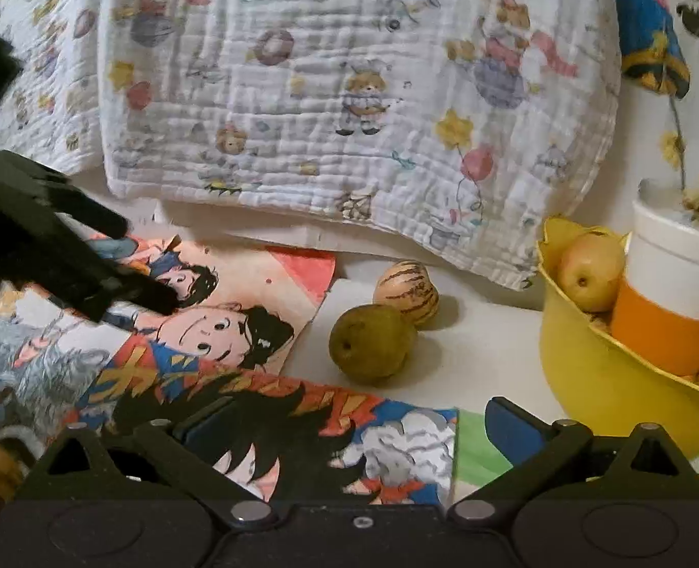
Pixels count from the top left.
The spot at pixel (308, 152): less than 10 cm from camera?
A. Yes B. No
B.
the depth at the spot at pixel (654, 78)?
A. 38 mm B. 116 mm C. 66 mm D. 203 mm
D.
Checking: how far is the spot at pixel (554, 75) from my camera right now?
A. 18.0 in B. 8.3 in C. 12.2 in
B.
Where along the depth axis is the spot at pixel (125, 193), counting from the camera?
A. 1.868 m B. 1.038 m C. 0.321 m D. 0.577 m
C.
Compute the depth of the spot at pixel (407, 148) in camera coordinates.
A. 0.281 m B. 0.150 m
A.
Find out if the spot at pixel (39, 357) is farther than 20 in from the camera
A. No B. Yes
A.
